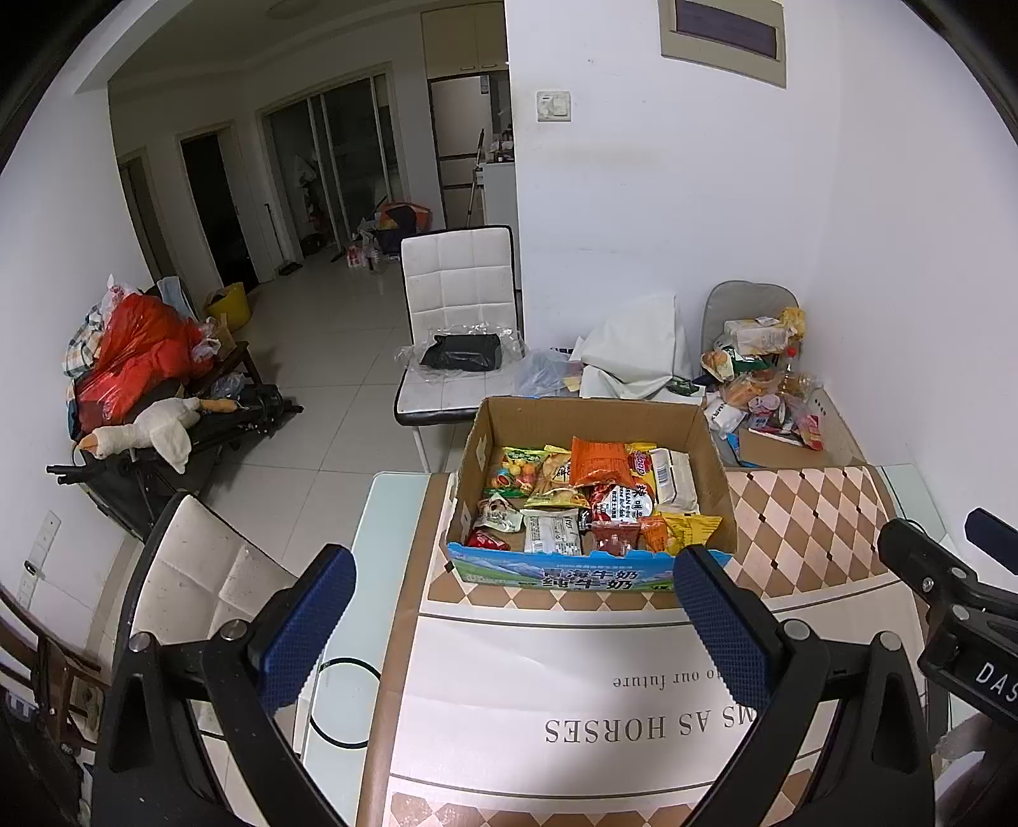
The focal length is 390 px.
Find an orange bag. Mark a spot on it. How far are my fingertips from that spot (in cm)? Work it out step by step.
Where the fingertips would meet: pixel (511, 534), depth ~ 13.1 cm
Orange bag: pixel (599, 460), depth ~ 52.0 cm
Forward = object depth - fingertip depth = 52.0 - 13.1 = 38.9 cm
Right of the fingertips ~ 11.7 cm
Down from the fingertips ~ 0.3 cm
Total distance = sqrt(forward**2 + right**2 + down**2) = sqrt(38.9**2 + 11.7**2 + 0.3**2) = 40.6 cm
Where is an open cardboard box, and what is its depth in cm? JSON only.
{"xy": [589, 414], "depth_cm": 58.3}
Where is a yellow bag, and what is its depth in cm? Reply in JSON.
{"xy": [691, 528], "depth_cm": 41.4}
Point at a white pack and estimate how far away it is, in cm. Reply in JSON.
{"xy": [675, 474], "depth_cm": 51.9}
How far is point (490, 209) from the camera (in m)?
2.148
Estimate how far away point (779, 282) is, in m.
0.992
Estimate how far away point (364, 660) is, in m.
0.417
